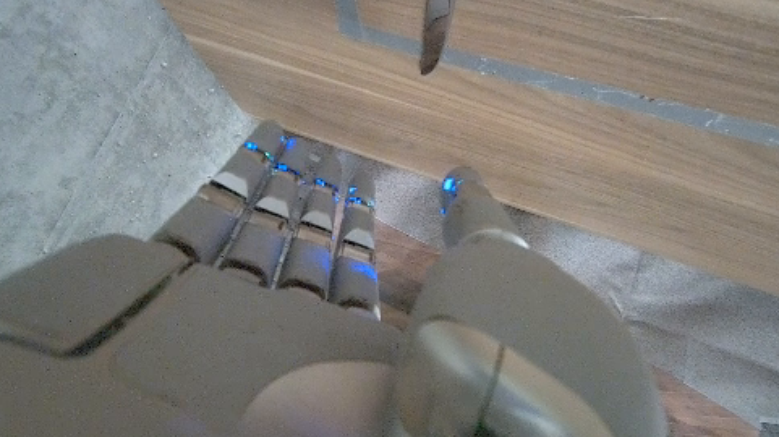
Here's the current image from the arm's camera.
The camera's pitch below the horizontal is 14 degrees.
